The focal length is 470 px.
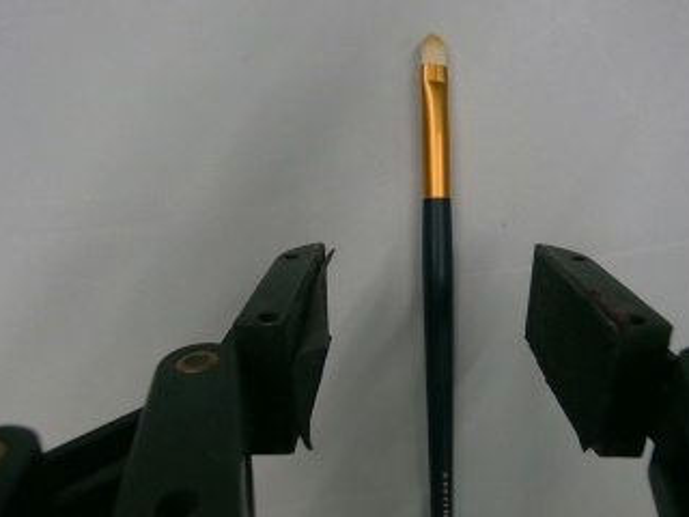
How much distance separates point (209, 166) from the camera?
13.4cm

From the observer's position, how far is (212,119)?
5.26 inches

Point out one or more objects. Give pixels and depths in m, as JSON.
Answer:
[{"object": "brush", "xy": [438, 283], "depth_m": 0.121}]

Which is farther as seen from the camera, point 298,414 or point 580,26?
point 580,26

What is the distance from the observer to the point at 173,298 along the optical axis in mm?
135

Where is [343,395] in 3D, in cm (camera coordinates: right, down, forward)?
(0.0, 3.8, 12.9)

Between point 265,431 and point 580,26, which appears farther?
point 580,26

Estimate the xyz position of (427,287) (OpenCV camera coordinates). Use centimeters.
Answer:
(2.2, 0.8, 12.3)

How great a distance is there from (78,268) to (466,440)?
0.119m

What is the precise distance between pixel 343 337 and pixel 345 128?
2.27 inches

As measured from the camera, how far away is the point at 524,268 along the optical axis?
124mm

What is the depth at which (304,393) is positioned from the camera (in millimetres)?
77

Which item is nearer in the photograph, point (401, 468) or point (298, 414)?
point (298, 414)

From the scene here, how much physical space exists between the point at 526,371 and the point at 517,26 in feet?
0.310

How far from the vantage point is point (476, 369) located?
0.125m

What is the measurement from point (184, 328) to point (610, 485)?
12.5cm

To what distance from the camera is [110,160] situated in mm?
137

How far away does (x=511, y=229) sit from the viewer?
125 mm
